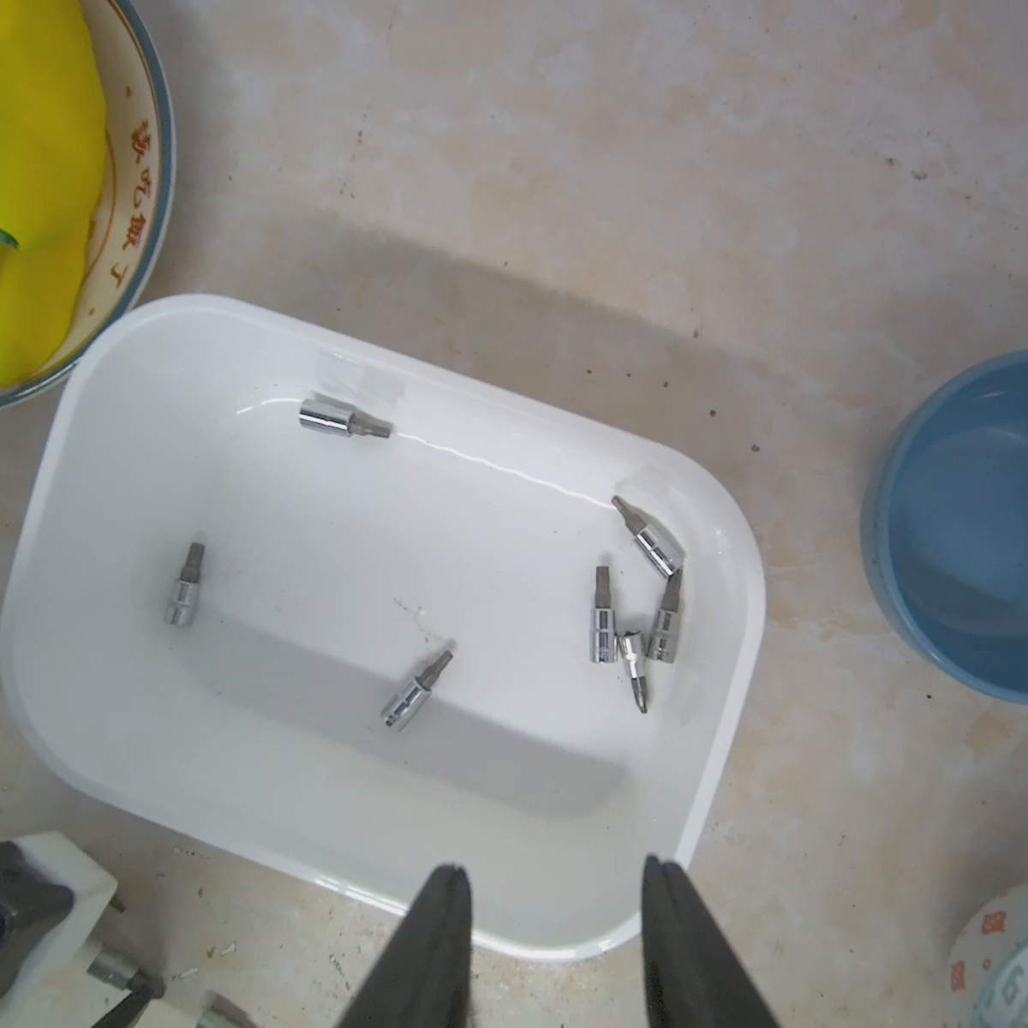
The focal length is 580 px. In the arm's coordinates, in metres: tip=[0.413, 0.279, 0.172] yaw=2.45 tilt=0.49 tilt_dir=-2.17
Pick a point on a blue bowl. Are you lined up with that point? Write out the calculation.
Blue bowl: pixel (883, 533)
Where the gripper would land: (578, 670)
Offset right in the picture: about 0.108 m
Offset up in the picture: about 0.056 m
Picture right, in the arm's axes = (cos(yaw), sin(yaw)) = (cos(2.45), sin(2.45)) = (-0.770, 0.638)
Picture up, in the arm's axes = (-sin(yaw), cos(yaw)) = (-0.638, -0.770)
Move = offset right * picture right + offset up * picture up = 0.108 * (-0.770, 0.638) + 0.056 * (-0.638, -0.770) = (-0.119, 0.026) m
Target = tip + move = (0.413, 0.279) + (-0.119, 0.026) = (0.294, 0.305) m
Length of the move = sqrt((-0.119)^2 + 0.026^2) = 0.122 m
Lined up (within 0.02 m)? 0.122 >= 0.02, so no
